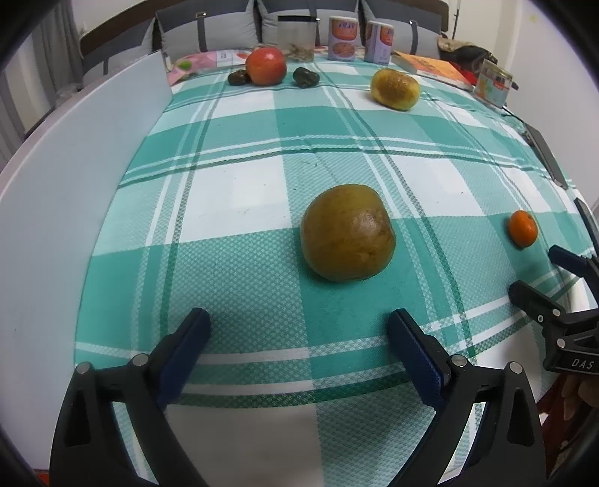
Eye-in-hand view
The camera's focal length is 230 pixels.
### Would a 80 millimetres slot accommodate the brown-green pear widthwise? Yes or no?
yes

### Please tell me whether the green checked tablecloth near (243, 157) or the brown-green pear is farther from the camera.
the green checked tablecloth

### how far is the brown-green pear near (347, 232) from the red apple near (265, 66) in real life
300 millimetres

